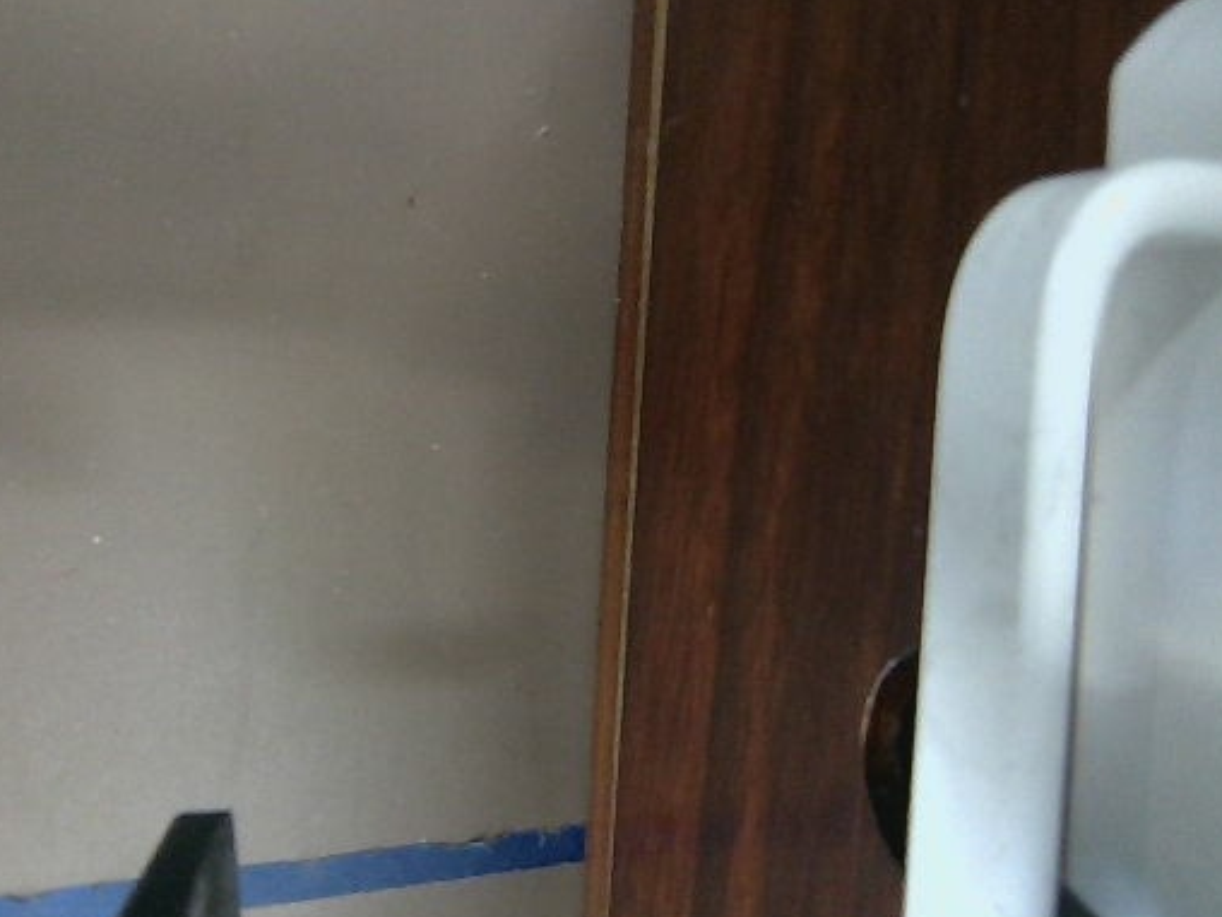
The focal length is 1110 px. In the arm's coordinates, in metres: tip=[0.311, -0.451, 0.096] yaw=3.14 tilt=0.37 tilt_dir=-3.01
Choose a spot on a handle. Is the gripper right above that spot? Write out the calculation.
Handle: at (1001, 561)
Spot straight below the gripper: (387, 656)
Offset right in the image ≈ 0.024 m
Offset up in the image ≈ 0.045 m
Image right, in the arm's axes = (cos(yaw), sin(yaw)) = (cos(3.14), sin(3.14)) = (-1.000, 0.002)
Image up, in the arm's axes = (-sin(yaw), cos(yaw)) = (-0.002, -1.000)
Move = offset right × image right + offset up × image up = 0.024 × (-1.000, 0.002) + 0.045 × (-0.002, -1.000) = (-0.024, -0.045) m
Target = tip + move = (0.311, -0.451) + (-0.024, -0.045) = (0.287, -0.496) m
Length of the move = √((-0.024)² + (-0.045)²) = 0.051 m
Lined up (within 0.02 m)? 0.051 ≥ 0.02, so no
